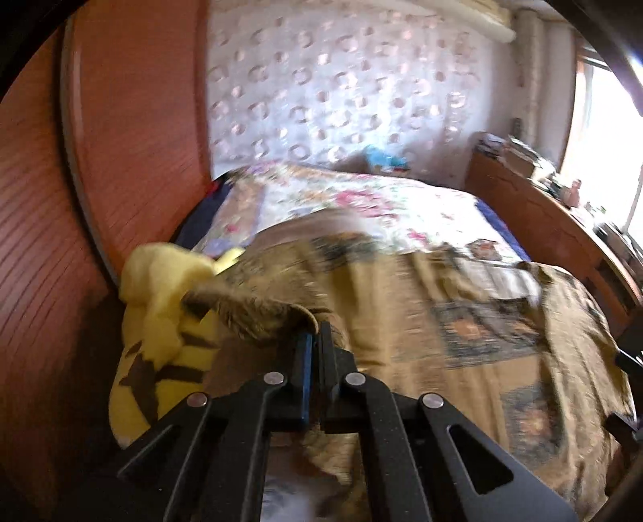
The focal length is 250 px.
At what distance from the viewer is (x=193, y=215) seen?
2.660ft

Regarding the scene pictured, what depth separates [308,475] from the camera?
0.406ft

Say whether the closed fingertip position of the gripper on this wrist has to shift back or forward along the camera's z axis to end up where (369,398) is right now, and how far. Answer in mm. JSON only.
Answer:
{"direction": "back", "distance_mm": 66}

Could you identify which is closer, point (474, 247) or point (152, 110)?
point (152, 110)

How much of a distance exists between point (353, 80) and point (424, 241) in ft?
4.522

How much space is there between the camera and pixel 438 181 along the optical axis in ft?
6.114

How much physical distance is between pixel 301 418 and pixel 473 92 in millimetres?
2342

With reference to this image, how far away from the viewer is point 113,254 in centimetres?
41.9

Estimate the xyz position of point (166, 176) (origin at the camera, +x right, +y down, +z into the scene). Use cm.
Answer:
(-46.4, -29.5, 63.4)

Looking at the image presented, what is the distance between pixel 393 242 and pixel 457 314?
23.08 inches

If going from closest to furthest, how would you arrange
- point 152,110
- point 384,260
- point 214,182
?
point 384,260 < point 152,110 < point 214,182

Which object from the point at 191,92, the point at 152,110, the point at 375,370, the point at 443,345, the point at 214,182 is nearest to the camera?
the point at 375,370

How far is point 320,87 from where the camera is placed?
1416mm

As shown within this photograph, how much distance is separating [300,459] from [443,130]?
217.0 cm

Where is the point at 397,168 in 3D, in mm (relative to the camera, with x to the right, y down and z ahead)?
(602, -752, 1638)

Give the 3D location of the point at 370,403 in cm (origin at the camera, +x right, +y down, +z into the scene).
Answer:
(1.6, 3.8, 6.3)

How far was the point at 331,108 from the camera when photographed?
1.526 metres

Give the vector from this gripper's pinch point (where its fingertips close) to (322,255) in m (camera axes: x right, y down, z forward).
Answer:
(0.007, -0.049, 0.101)

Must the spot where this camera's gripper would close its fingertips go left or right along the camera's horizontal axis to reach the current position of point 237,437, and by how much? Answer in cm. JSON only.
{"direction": "left", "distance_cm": 1.9}

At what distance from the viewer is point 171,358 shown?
0.255m

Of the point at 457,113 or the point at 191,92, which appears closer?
the point at 191,92

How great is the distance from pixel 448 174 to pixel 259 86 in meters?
1.687

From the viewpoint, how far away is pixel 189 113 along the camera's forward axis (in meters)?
0.695

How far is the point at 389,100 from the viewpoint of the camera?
1.470 metres

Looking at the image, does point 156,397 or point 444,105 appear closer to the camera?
point 156,397

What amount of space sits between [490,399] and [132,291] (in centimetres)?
46.7

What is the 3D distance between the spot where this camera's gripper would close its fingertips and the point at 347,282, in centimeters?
8.9
